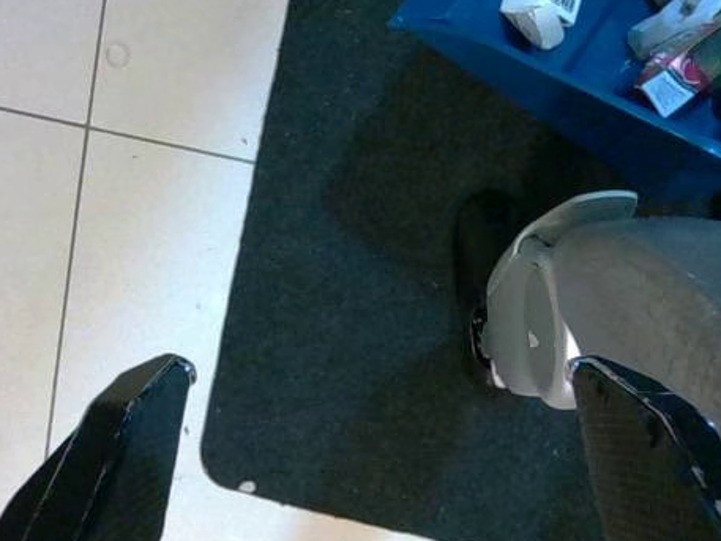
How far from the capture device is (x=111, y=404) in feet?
0.273

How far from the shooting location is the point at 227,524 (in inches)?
28.40

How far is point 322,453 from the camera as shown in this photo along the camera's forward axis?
2.275ft

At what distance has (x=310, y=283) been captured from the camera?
2.174 ft

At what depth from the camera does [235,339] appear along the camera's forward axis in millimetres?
681

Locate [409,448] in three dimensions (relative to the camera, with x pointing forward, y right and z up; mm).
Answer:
(684, 52, -191)

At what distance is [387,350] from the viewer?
26.22 inches

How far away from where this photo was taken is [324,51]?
0.630 meters

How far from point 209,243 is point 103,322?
151mm

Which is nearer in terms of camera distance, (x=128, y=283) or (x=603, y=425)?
(x=603, y=425)

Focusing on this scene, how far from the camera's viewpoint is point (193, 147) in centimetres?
65.7

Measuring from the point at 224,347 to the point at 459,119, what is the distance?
1.101 ft

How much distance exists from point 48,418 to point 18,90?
1.183 ft

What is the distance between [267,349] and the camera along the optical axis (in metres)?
0.678

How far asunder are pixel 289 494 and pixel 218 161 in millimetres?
369

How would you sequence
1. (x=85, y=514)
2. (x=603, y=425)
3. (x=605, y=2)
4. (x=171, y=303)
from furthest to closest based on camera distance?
1. (x=171, y=303)
2. (x=605, y=2)
3. (x=603, y=425)
4. (x=85, y=514)

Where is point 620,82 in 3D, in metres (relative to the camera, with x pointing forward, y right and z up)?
(0.585, 0.231, 0.166)

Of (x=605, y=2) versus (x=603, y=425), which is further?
(x=605, y=2)

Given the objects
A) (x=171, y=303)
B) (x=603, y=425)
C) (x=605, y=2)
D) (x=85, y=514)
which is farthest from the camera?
(x=171, y=303)

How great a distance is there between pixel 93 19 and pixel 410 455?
55.5cm

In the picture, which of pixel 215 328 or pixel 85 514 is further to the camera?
pixel 215 328

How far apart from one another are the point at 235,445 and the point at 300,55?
0.415 meters

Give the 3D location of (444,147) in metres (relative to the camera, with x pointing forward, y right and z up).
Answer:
(0.629, 0.080, 0.118)
